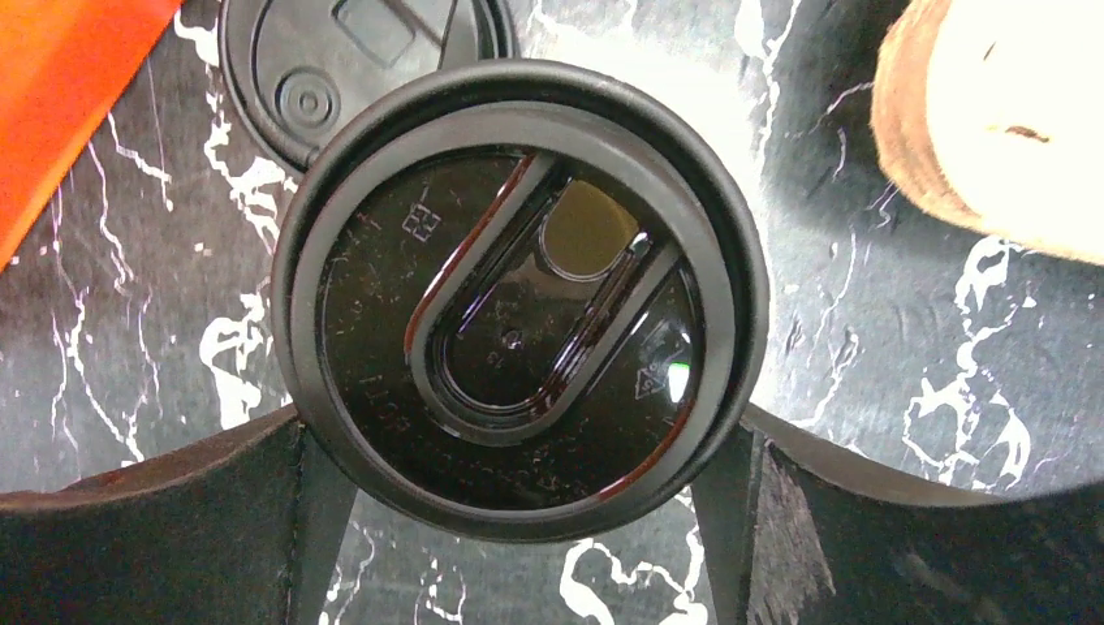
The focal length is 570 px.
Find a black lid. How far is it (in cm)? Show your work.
Position in the image: (518, 280)
Edges: (274, 300), (764, 300)
Span in pixels = 764 − 274 = 490 px
True span ≈ 8.5 cm
Depth = focal length × true span / span in pixels = 570 × 8.5 / 490 = 9.9 cm
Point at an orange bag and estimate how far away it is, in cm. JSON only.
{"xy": [74, 42], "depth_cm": 16.3}
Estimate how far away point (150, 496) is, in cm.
6.7
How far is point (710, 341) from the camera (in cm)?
9.4
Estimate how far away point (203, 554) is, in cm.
7.5
